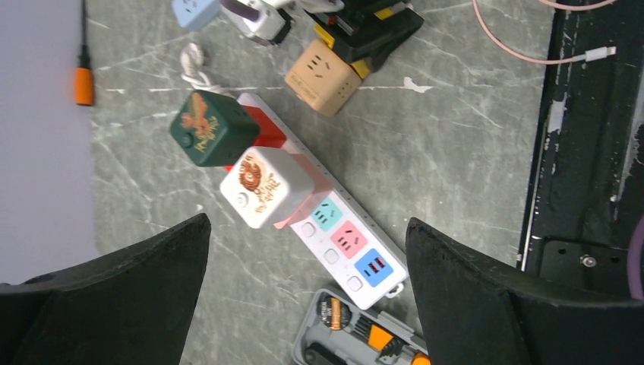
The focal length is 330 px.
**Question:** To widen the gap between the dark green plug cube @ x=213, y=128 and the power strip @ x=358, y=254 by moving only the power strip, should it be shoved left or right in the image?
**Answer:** Right.

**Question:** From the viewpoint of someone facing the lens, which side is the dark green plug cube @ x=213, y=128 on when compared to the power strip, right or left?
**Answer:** Right.

